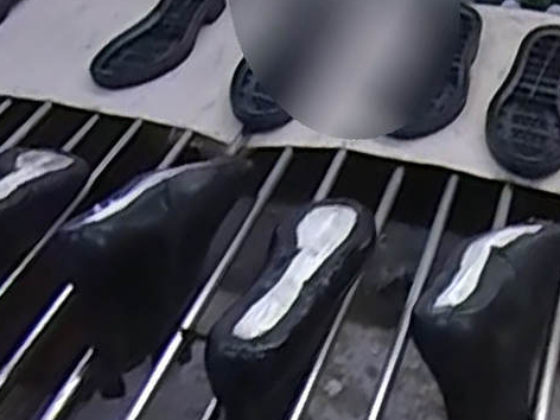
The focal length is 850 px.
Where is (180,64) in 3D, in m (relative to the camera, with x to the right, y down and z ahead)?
(-0.119, -0.175, 1.039)

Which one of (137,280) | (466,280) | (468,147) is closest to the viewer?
(466,280)

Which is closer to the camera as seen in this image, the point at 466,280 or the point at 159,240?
the point at 466,280

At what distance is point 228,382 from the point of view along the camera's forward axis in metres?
0.600

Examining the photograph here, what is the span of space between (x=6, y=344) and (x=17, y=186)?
0.137 metres

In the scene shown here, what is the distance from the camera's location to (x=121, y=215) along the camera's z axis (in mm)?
692

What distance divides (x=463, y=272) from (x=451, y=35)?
56.8cm

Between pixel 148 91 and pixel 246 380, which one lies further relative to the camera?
pixel 148 91

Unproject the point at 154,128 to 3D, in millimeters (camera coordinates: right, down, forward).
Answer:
(-138, -90, 955)

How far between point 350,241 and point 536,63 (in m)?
0.398

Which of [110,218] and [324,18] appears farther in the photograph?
[324,18]

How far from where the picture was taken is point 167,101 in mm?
975

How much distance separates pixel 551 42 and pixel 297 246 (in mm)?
463

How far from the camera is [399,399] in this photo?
82.1 cm

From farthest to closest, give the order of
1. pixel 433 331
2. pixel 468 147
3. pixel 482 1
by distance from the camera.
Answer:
pixel 482 1
pixel 468 147
pixel 433 331

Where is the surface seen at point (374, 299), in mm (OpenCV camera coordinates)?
(104, 99, 930)

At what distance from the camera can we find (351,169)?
2.802 ft

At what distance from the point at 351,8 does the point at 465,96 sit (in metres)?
0.192

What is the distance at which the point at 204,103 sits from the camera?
97.1cm

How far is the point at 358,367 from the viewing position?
0.871 m

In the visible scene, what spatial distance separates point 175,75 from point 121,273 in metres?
0.406

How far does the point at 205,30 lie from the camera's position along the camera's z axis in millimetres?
1094

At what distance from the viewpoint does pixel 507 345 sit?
59.8cm
